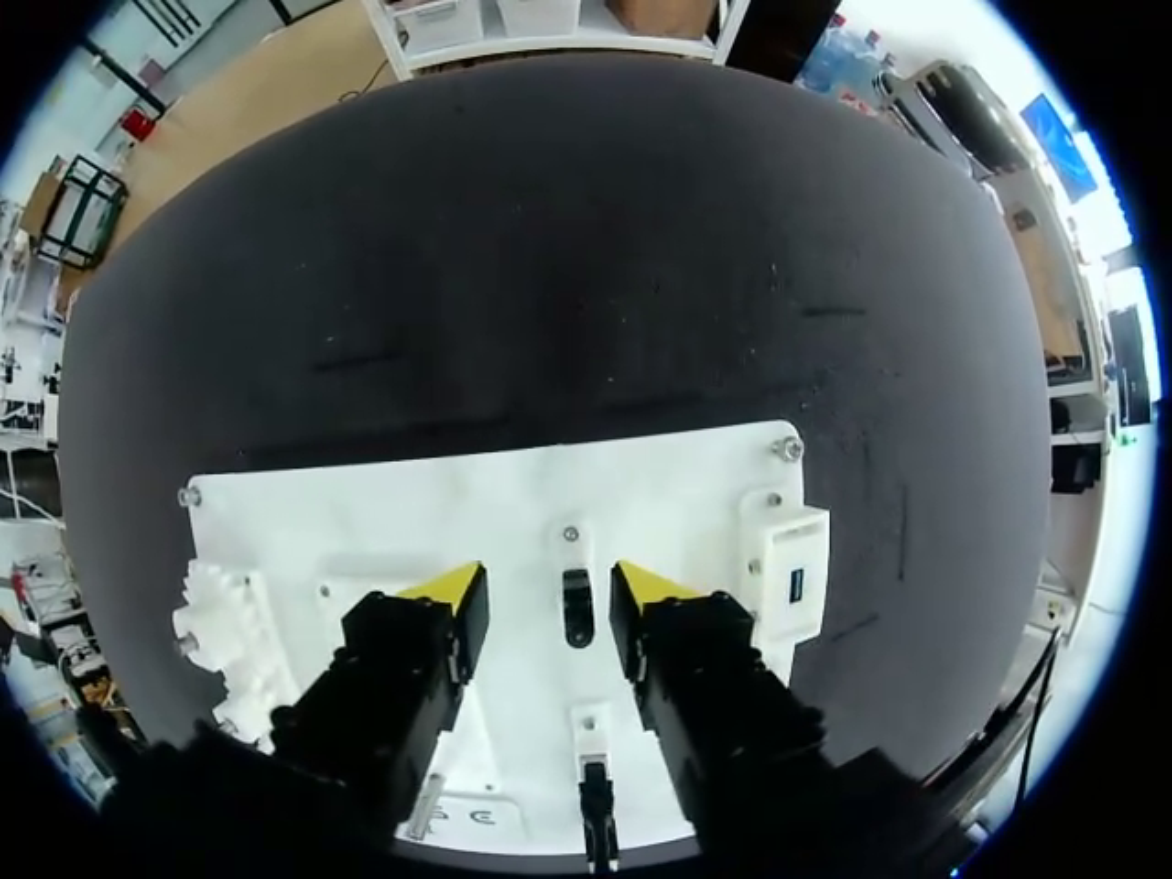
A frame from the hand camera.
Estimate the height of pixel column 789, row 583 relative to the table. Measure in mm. It's 30 millimeters up.
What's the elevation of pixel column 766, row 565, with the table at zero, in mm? Its height is 29 millimeters.
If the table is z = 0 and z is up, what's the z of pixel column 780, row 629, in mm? It's 30 millimeters up.
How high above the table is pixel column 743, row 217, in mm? Its height is 0 millimeters.
